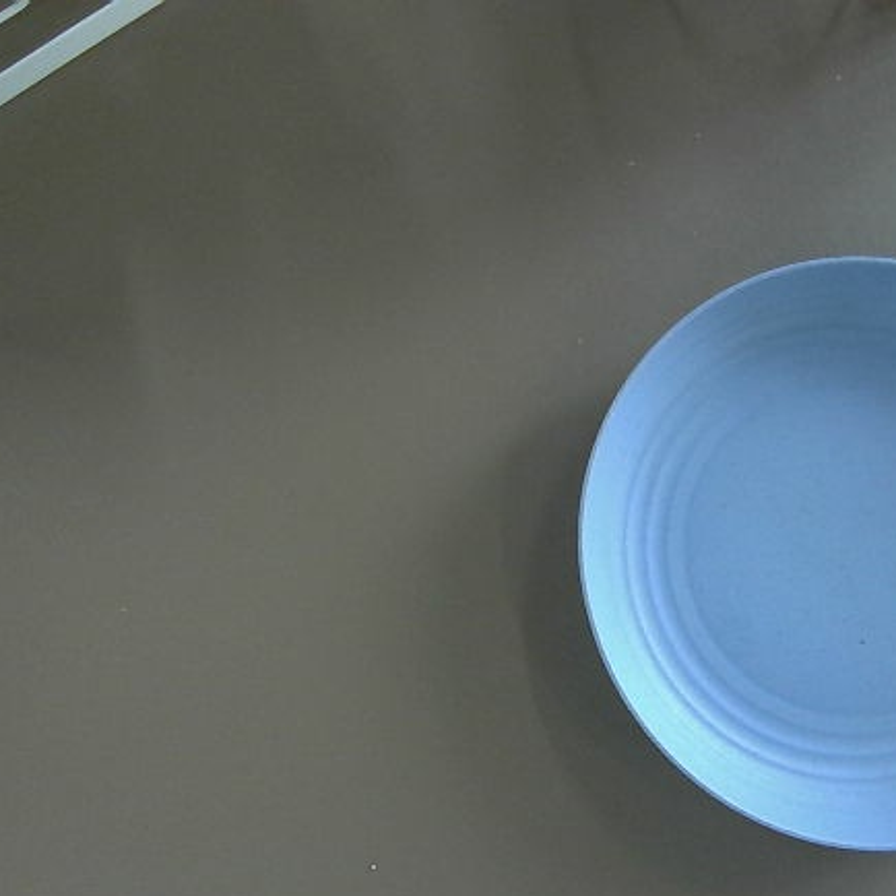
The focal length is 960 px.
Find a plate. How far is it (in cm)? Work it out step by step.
Position in the image: (870, 558)
Edges: (871, 259), (871, 849)
Size in pixels = 849 - 259 = 590 px
Physical size ≈ 22.5 cm
Depth = focal length × physical size / size in pixels = 960 × 22.5 / 590 = 36.6 cm
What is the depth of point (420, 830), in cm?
36.7
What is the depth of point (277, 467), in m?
0.382
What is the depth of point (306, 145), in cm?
40.0
